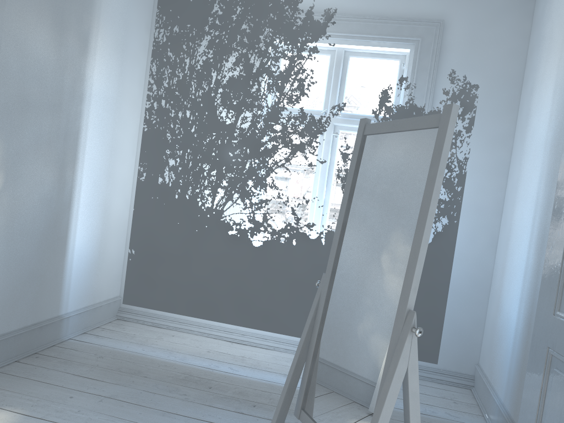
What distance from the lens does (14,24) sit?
255 cm

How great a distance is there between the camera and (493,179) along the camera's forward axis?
11.1 ft

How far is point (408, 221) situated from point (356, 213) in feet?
0.97

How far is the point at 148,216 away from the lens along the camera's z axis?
3.37m

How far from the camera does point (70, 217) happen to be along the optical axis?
323cm

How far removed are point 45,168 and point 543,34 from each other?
314 cm

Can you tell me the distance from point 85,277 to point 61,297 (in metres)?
0.27

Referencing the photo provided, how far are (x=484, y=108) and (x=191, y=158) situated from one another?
6.74 ft

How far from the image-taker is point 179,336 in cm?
373

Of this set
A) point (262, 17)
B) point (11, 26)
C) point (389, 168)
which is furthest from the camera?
point (262, 17)

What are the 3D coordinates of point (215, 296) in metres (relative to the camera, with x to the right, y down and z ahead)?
(-0.45, 0.51, 3.28)

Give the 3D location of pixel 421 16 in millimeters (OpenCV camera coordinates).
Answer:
(988, -1447, 3470)

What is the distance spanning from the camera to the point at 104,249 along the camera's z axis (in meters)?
3.70

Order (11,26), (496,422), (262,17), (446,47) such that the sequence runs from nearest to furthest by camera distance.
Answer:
(11,26) → (496,422) → (262,17) → (446,47)

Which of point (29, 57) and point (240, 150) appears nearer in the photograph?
point (29, 57)

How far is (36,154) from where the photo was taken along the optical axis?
9.33ft

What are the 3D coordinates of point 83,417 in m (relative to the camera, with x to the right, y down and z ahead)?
(-0.94, 0.94, 2.33)

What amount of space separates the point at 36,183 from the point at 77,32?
0.98 m

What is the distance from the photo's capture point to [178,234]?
3325 mm

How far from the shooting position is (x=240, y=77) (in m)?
3.21

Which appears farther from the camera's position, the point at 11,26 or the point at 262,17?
the point at 262,17

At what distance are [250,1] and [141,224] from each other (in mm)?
1657

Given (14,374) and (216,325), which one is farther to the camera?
(216,325)
